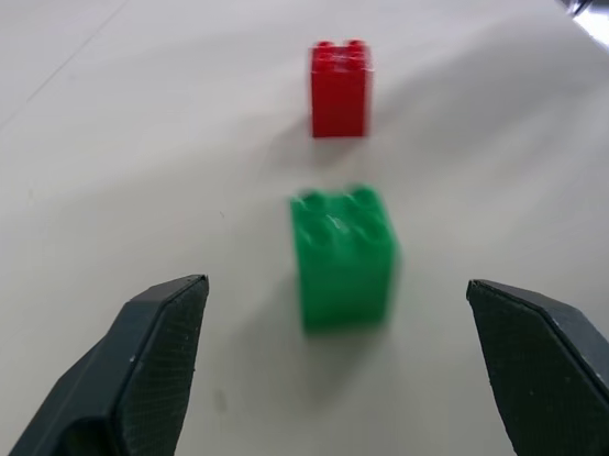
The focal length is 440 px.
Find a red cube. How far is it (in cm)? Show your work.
Pixel: (341, 68)
Edges: (341, 46), (341, 136)
Apparent span = 136 - 46 = 90 px
Real span: about 4.6 cm
Depth = focal length * real span / apparent span = 440 * 4.6 / 90 = 22.5 cm
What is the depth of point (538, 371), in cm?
7.3
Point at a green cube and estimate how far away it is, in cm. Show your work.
Pixel: (343, 233)
Edges: (340, 192), (354, 324)
Apparent span = sqrt((354 - 340)^2 + (324 - 192)^2) = 133 px
Real span: about 4.5 cm
Depth = focal length * real span / apparent span = 440 * 4.5 / 133 = 14.9 cm
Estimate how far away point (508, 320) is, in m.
0.085
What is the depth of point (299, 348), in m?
0.144
